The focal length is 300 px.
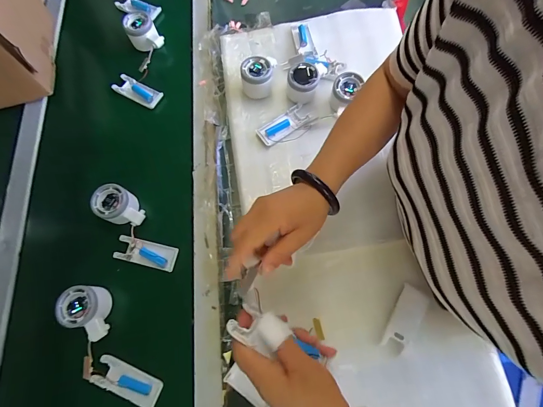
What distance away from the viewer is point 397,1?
4.676ft

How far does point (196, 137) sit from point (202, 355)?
376 millimetres

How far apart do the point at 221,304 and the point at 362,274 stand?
232mm

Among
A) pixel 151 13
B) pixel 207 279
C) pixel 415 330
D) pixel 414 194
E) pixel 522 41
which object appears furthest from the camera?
pixel 151 13

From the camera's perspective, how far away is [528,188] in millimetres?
196

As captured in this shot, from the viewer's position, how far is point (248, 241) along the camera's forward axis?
11.42 inches

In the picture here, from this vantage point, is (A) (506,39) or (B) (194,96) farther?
(B) (194,96)

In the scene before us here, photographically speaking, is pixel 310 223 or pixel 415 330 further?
pixel 415 330

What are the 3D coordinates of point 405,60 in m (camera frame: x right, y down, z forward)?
(0.141, -0.150, 0.313)

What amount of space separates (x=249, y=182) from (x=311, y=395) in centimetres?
35.1

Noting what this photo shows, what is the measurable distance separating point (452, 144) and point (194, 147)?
1.421 feet

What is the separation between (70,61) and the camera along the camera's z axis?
69.5cm

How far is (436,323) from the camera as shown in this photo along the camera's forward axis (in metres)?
0.428

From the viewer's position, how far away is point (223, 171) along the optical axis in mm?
543

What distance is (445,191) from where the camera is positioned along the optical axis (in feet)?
0.874

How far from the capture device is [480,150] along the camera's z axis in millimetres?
228

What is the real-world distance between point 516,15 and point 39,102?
0.749 metres

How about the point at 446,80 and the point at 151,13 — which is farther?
the point at 151,13

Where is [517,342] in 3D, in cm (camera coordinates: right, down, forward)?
(18.5, 10.5, 22.4)

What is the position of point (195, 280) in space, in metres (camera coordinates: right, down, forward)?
(-0.126, 0.127, 0.491)

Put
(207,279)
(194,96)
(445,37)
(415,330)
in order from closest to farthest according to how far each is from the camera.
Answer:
(445,37) < (415,330) < (207,279) < (194,96)

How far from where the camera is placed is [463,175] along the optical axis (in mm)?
245

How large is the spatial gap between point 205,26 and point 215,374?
26.55 inches
